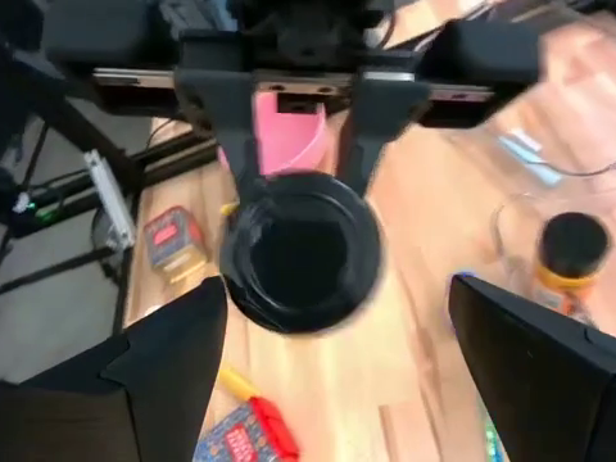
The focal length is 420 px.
The camera sees pixel x=510, y=81 at a depth of 16.5 cm.
For pixel x=241, y=321 versus pixel x=451, y=62, closer to the camera is pixel x=451, y=62.
Along the camera's viewing axis, pixel x=240, y=239 is 10.9 cm out.
Pixel x=297, y=30 has a depth from the camera of 15.6 cm.
The camera sees pixel x=435, y=153 at a depth of 52.0 cm.
Along the camera's viewing axis, pixel x=422, y=357 is 40.3 cm out.
